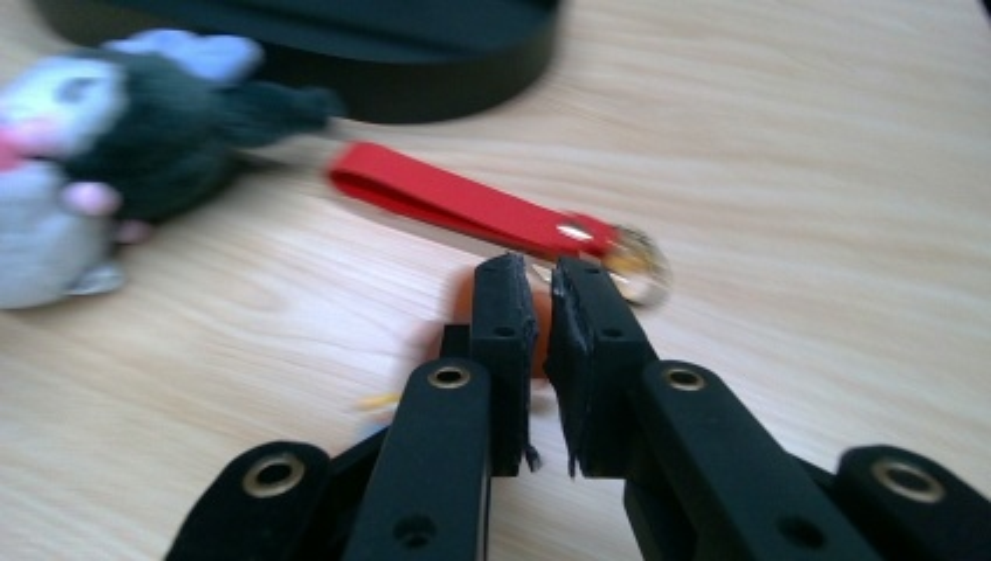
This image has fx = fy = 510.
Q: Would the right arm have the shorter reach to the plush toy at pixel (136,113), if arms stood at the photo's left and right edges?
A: No
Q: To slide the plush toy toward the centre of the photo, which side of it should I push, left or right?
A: Left
